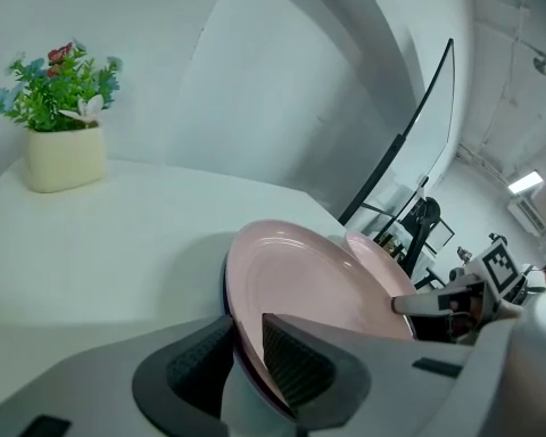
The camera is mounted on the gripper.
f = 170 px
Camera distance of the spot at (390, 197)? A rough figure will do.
39in
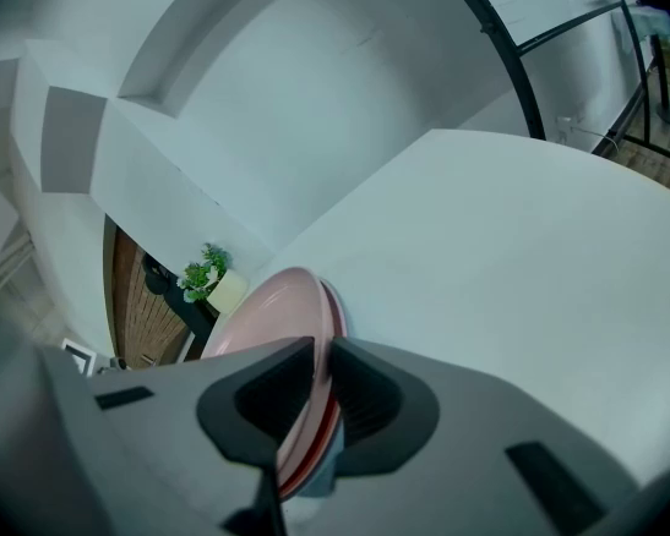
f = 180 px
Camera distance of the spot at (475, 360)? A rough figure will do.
4in
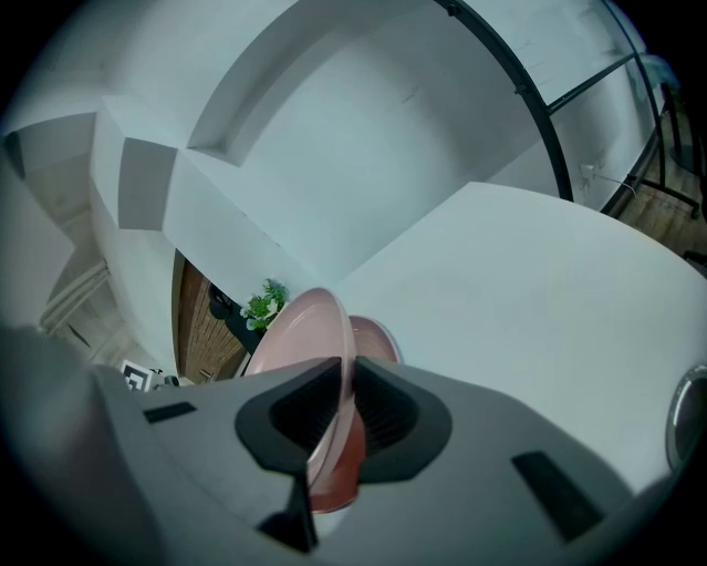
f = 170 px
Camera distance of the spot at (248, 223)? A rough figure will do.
17in
